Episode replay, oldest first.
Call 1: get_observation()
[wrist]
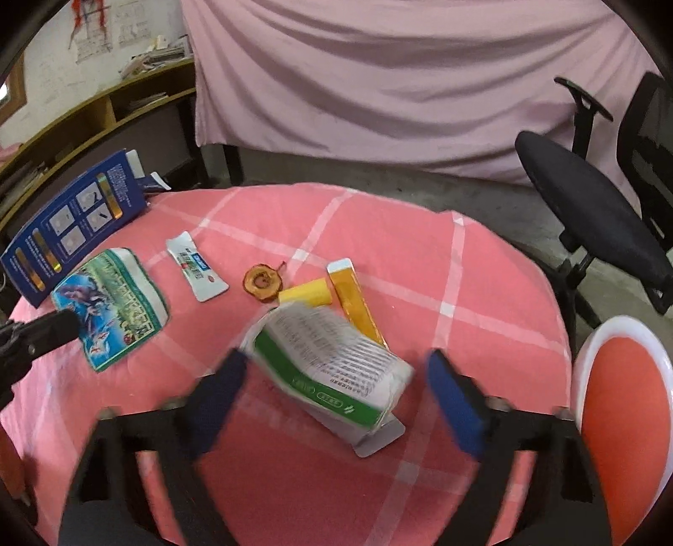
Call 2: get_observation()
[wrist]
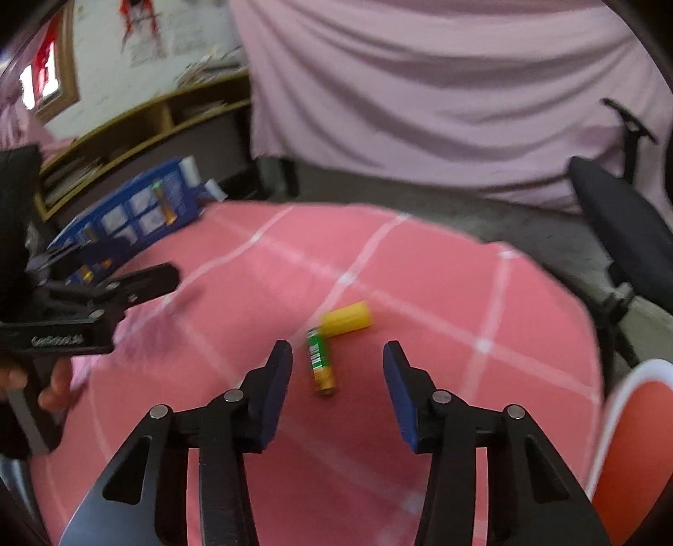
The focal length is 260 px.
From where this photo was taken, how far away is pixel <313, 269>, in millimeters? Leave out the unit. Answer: 198
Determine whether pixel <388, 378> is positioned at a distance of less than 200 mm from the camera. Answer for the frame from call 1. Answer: Yes
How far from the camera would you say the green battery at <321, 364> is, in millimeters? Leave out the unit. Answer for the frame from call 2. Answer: 137
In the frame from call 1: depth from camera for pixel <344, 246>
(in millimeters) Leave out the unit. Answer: 186
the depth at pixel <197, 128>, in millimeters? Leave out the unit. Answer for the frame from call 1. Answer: 825
